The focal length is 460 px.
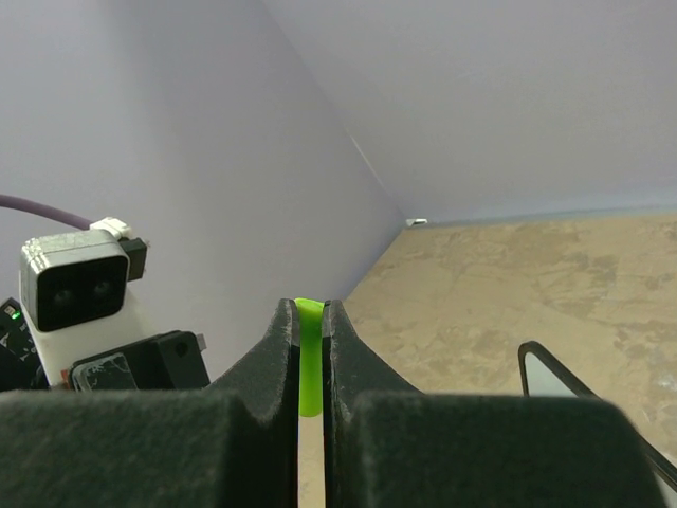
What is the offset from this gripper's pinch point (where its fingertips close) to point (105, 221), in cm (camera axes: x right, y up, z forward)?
(-11.9, 4.6, 9.8)

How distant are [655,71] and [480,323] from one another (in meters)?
0.345

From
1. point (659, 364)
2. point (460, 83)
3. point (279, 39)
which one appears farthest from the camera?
point (279, 39)

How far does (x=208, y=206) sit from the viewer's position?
745 millimetres

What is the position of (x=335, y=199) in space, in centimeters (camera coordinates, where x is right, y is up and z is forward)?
(-0.6, 10.5, 89.3)

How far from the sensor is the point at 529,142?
675 mm

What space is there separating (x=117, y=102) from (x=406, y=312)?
54.1 centimetres

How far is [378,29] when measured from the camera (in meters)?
0.702

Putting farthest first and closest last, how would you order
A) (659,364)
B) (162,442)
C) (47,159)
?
(47,159)
(659,364)
(162,442)

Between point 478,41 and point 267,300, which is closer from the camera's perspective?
point 478,41

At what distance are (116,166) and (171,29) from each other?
9.49 inches

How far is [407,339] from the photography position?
2.220 feet

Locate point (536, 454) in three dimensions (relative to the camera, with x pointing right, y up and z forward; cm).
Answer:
(1.4, -1.4, 3.2)

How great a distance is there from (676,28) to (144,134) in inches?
26.43

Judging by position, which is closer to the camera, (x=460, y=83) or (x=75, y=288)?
(x=75, y=288)

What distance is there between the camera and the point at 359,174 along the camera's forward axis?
927 mm

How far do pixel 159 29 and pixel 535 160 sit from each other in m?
0.607

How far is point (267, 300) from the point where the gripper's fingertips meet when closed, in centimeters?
66.8

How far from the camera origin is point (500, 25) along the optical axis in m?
0.584

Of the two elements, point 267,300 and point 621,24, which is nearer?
point 621,24

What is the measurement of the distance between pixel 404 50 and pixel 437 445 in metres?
0.745

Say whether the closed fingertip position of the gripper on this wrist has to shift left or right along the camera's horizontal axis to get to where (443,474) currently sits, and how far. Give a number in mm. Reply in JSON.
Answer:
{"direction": "right", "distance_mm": 16}

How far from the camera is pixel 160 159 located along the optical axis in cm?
70.0

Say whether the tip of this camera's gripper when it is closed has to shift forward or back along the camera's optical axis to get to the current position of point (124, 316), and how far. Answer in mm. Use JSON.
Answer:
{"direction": "forward", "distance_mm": 84}

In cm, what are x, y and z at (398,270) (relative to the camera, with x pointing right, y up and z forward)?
(10.8, -3.0, 84.7)

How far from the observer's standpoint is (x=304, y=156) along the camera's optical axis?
85.2 centimetres

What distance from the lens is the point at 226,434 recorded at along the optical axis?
0.032 m
